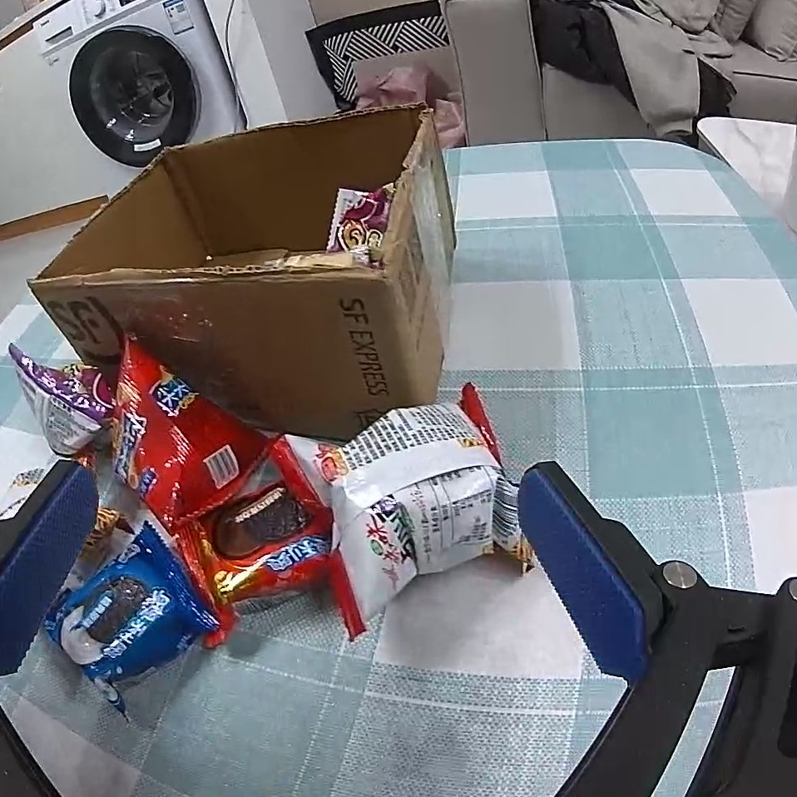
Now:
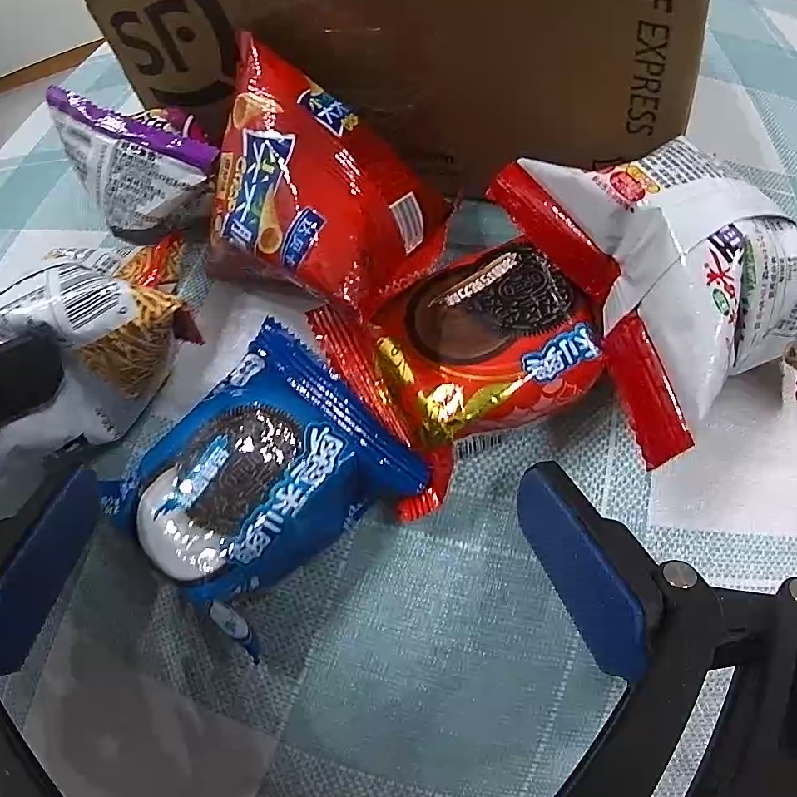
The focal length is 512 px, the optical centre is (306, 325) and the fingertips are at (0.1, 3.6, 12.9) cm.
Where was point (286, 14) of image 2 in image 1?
[147, 324]
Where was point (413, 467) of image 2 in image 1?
[210, 615]
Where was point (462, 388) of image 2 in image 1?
[231, 573]
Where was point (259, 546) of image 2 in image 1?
[120, 650]
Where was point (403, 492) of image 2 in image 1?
[207, 630]
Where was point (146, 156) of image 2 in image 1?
[66, 409]
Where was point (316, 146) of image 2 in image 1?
[158, 425]
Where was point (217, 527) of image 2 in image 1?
[102, 639]
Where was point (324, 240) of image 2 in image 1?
[156, 487]
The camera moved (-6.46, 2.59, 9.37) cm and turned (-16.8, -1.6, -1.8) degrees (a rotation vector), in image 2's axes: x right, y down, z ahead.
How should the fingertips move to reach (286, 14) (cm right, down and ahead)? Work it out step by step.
Same point in image 1: (147, 324)
Lens distortion: too large to triangulate
Depth ≈ 14.3 cm
Right of the camera ≈ -0.7 cm
Down from the camera ≈ -10.0 cm
Offset = (right, down, depth) - fingertips = (-0.7, -10.0, 14.3) - (0.1, 3.6, 12.9) = (-0.8, -13.6, 1.4) cm
Would closing now pinch that exact spot? no
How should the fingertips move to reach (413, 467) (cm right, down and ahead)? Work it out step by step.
Same point in image 1: (210, 615)
Lens distortion: too large to triangulate
Depth ≈ 12.2 cm
Right of the camera ≈ 2.7 cm
Down from the camera ≈ 3.5 cm
Offset = (right, down, depth) - fingertips = (2.7, 3.5, 12.2) - (0.1, 3.6, 12.9) = (2.6, -0.1, -0.7) cm
Would closing now pinch that exact spot? maybe
